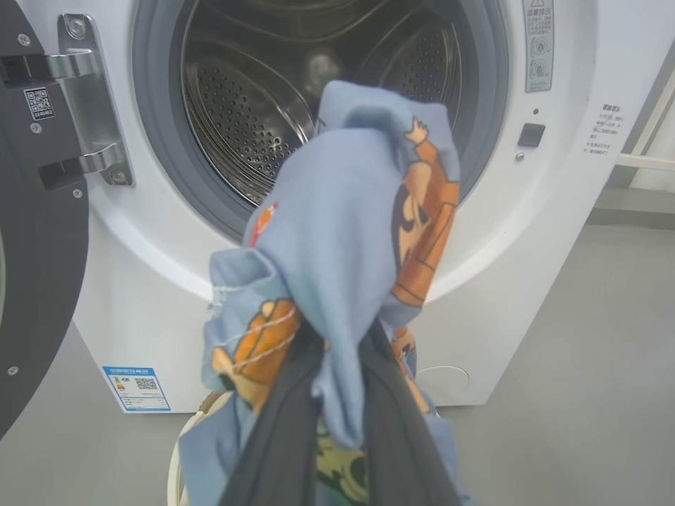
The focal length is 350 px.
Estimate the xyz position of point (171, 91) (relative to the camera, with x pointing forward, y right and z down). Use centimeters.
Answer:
(28.5, -13.8, -13.5)

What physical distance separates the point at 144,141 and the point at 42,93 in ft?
0.267

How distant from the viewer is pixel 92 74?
0.262 m

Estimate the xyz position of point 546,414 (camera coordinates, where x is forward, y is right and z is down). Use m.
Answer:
(0.560, 0.347, 0.270)

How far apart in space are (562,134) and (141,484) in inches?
25.65

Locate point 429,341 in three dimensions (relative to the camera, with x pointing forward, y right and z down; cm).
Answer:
(46.4, 12.3, 12.1)

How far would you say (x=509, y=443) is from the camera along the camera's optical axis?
0.521 metres

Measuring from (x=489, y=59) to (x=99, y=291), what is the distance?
451mm

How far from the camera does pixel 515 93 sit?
301 millimetres

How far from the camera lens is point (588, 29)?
0.263 meters

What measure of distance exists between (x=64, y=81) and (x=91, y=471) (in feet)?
1.633

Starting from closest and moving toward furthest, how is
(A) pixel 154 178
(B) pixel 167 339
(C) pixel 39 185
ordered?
(C) pixel 39 185 < (A) pixel 154 178 < (B) pixel 167 339

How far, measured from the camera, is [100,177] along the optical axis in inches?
12.22

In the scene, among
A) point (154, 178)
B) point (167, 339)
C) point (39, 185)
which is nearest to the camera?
point (39, 185)

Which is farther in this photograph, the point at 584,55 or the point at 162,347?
the point at 162,347

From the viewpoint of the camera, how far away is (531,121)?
31.6 centimetres

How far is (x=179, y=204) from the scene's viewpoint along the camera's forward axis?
34.1cm

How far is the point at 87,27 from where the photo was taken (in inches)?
9.80

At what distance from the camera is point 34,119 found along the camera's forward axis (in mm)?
227

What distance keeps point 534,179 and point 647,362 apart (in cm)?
59.5

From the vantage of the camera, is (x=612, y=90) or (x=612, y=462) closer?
(x=612, y=90)

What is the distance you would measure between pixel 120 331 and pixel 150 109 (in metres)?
0.271
